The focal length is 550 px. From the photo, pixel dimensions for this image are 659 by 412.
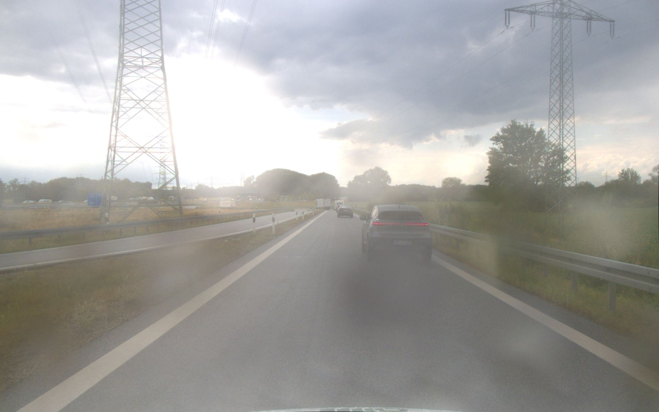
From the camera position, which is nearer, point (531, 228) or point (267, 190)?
point (531, 228)

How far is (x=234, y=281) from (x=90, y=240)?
1861 cm

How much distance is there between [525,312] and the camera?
8.16 metres

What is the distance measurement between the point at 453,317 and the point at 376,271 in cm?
631

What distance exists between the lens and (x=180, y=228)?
40.2 m

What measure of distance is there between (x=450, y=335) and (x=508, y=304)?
2.57m

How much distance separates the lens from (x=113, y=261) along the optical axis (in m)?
14.6

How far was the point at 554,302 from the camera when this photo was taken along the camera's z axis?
29.8ft

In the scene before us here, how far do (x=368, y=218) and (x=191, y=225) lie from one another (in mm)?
30123

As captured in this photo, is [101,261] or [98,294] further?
[101,261]

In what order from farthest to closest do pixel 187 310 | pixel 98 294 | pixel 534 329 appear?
1. pixel 98 294
2. pixel 187 310
3. pixel 534 329

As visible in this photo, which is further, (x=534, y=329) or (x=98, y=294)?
(x=98, y=294)

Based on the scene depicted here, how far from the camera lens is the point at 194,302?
8.53 m

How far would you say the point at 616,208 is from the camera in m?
13.7

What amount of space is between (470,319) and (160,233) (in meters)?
30.5

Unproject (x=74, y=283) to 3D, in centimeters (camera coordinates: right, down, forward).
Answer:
(-512, 152, 1091)

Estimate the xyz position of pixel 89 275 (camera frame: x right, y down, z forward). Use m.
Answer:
(-5.31, 1.50, 11.97)

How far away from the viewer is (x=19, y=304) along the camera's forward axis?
9.55 meters

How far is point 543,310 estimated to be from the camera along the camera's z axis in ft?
27.2

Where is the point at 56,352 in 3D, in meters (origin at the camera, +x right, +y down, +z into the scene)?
(-2.94, 1.51, 5.85)

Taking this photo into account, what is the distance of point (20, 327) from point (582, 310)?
7.92 meters

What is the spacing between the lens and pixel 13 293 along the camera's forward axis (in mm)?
10066

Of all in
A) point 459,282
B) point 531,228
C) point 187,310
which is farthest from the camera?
point 531,228
